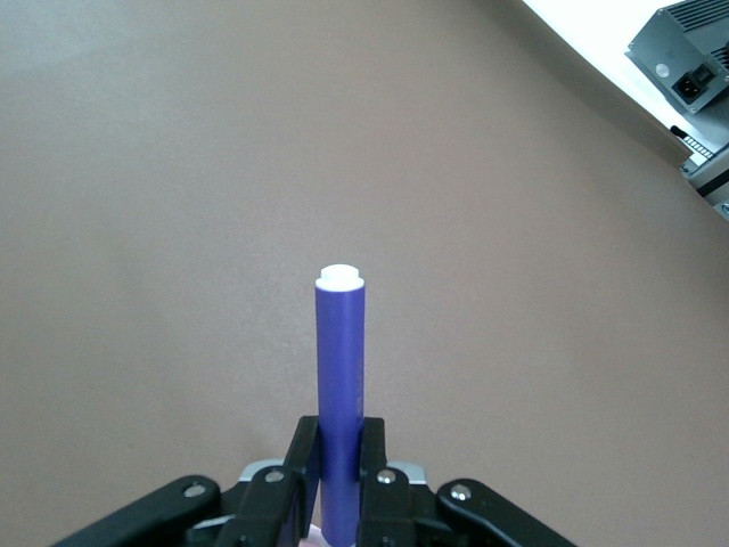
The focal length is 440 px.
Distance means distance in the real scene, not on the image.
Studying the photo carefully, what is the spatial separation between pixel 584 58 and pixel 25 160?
570mm

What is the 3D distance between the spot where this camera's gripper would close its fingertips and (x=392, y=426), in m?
0.15

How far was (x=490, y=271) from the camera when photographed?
1.201 ft

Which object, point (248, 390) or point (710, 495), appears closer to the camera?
point (248, 390)

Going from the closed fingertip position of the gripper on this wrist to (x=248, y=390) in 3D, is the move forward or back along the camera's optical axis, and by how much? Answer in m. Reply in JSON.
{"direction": "forward", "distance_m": 0.132}

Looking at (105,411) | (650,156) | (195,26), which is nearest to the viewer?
(105,411)

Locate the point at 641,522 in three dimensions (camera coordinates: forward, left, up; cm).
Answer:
(30.6, -19.2, -17.1)

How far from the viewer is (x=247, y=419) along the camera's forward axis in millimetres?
288

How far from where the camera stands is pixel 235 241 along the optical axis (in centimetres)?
33.7

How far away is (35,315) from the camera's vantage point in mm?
291

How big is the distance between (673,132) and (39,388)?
0.59 meters

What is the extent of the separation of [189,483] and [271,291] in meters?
0.22

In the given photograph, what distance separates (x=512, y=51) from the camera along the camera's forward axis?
0.48 m

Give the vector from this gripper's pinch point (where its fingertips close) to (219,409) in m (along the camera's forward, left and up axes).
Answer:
(0.124, 0.087, -0.024)

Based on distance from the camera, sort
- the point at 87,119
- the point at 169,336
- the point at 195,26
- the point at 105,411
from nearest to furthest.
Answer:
the point at 105,411
the point at 169,336
the point at 87,119
the point at 195,26

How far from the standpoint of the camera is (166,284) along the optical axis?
1.032ft

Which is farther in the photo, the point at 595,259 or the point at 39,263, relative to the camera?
the point at 595,259

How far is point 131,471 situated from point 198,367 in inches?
2.80

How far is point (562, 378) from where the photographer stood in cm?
33.9

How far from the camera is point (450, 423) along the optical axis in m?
0.31

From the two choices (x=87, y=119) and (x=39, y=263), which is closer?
(x=39, y=263)

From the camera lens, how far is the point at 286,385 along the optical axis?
0.30 metres

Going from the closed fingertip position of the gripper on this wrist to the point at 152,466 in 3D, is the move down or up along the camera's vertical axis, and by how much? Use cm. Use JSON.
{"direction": "down", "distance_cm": 5.3}

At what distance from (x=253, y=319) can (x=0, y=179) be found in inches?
8.52

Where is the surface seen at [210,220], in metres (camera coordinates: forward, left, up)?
(0.340, 0.122, 0.045)

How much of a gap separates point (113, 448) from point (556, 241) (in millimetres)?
372

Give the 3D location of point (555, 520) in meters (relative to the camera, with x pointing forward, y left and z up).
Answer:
(0.297, -0.127, -0.164)
